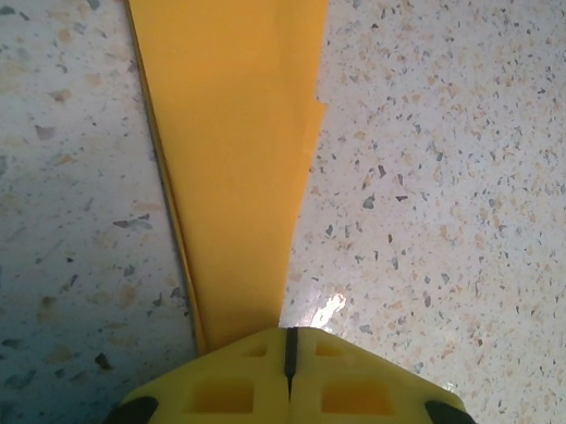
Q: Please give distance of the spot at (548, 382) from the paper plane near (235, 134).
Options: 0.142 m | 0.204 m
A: 0.142 m
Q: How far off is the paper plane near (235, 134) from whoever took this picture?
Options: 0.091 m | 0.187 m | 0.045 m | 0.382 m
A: 0.091 m
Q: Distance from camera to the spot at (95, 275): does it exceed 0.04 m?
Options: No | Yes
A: Yes
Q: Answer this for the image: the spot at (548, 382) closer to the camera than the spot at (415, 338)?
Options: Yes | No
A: No
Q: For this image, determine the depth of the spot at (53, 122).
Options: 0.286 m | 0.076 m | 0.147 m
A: 0.076 m
